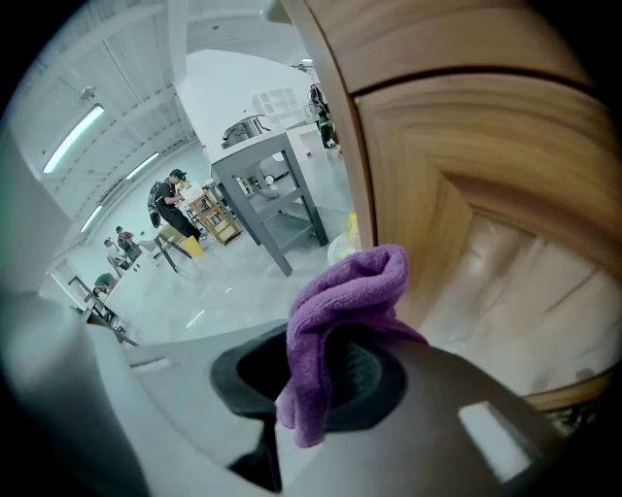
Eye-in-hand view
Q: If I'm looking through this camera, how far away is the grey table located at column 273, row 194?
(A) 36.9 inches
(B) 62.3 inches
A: (A) 36.9 inches
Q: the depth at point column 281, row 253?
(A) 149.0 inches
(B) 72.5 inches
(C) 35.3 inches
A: (C) 35.3 inches
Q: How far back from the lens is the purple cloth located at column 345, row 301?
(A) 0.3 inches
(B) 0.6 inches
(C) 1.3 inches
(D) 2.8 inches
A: (D) 2.8 inches
